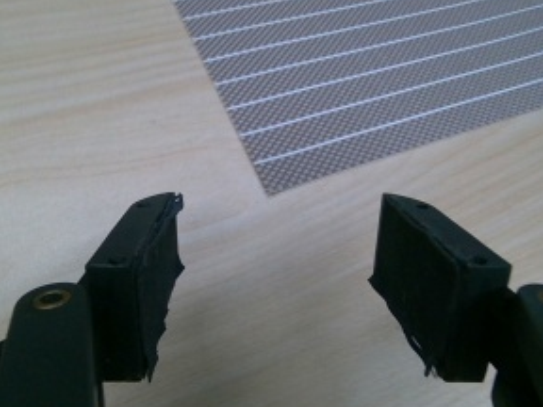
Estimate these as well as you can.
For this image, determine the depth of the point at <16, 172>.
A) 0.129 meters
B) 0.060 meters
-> A) 0.129 meters
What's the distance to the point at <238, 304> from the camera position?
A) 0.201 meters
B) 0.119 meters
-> B) 0.119 meters
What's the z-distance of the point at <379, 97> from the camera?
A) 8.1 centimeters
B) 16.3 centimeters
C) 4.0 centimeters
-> B) 16.3 centimeters
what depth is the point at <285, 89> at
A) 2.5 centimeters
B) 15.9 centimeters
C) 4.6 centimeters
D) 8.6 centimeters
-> B) 15.9 centimeters
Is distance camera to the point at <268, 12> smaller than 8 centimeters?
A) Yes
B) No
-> B) No
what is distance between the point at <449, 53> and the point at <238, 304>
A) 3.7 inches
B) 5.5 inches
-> B) 5.5 inches
